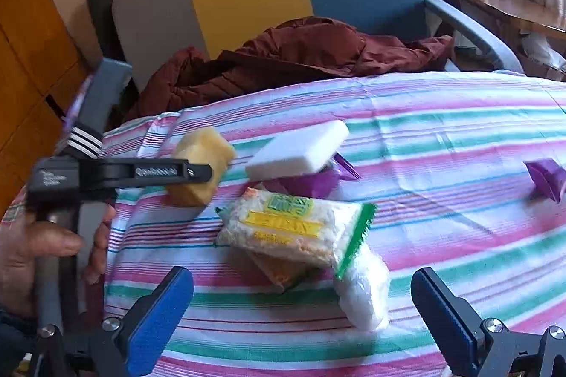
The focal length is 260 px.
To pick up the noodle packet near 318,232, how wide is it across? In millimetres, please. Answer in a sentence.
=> Side to side, the width of the noodle packet near 318,232 is about 47 millimetres.
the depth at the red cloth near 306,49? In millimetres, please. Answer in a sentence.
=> From the viewpoint of this photo, the red cloth near 306,49 is 417 millimetres away.
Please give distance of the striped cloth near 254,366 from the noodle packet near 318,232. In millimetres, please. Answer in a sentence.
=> The straight-line distance between the striped cloth near 254,366 and the noodle packet near 318,232 is 114 millimetres.
